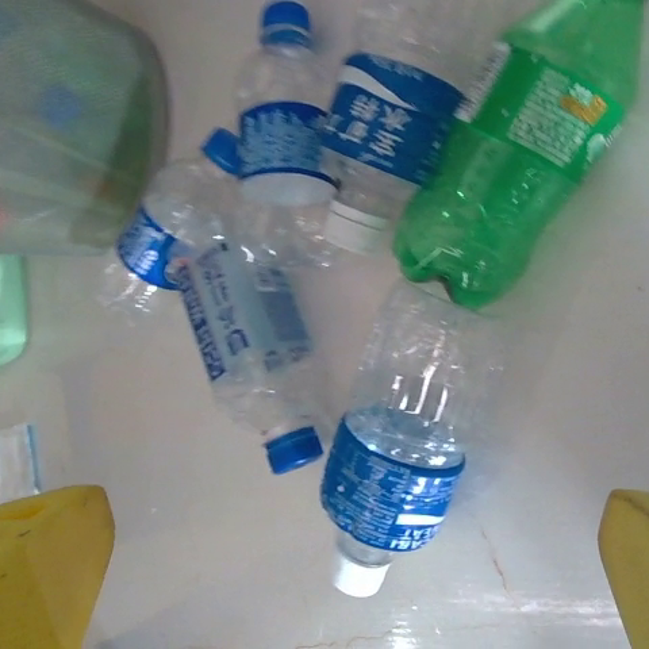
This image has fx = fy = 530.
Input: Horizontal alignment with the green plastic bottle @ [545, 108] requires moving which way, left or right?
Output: right
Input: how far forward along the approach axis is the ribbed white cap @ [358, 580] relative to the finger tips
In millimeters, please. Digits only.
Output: 112
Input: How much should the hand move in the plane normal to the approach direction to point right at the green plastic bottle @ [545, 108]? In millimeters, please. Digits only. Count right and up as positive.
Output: (69, 56)
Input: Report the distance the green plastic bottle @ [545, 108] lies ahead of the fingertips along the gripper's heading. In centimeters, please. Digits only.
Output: 14.1
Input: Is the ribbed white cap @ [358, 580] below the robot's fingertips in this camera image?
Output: yes
